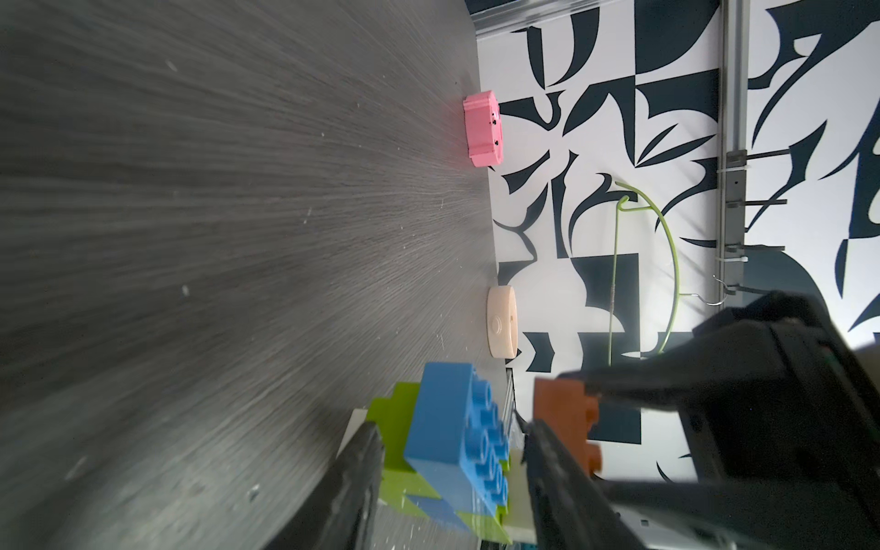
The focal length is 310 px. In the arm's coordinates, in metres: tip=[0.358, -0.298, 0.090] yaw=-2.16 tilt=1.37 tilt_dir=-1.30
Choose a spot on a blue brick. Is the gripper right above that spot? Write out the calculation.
Blue brick: pixel (456, 442)
Spot straight below the gripper: (448, 438)
Offset right in the image ≈ -0.004 m
Offset up in the image ≈ 0.000 m
Image right, in the arm's axes = (cos(yaw), sin(yaw)) = (cos(-2.16), sin(-2.16)) = (-0.556, -0.831)
Image up, in the arm's axes = (-sin(yaw), cos(yaw)) = (0.831, -0.556)
Move = offset right * image right + offset up * image up = -0.004 * (-0.556, -0.831) + 0.000 * (0.831, -0.556) = (0.002, 0.003) m
New position = tip + move = (0.358, -0.298) + (0.002, 0.003) = (0.360, -0.295) m
Length of the move = sqrt(0.002^2 + 0.003^2) = 0.004 m
Lined up (within 0.02 m)? 0.004 < 0.02, so yes
